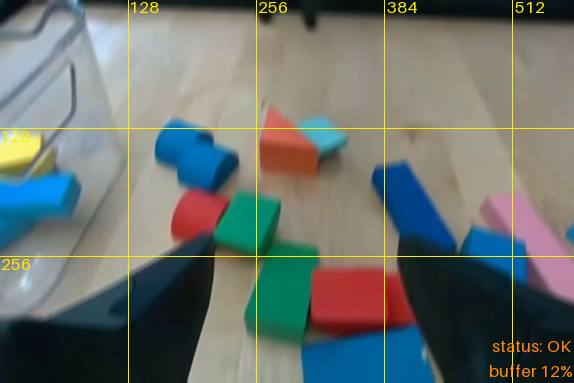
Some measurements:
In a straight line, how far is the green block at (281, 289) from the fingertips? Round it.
about 8 cm

